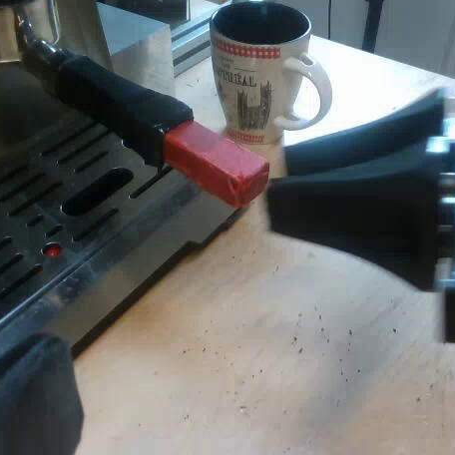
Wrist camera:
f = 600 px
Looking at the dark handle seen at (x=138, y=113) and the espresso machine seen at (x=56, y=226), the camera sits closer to the dark handle.
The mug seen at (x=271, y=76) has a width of 3.3 in.
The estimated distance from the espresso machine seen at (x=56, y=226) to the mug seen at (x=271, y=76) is 8.3 in.
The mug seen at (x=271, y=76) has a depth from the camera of 19.0 in.
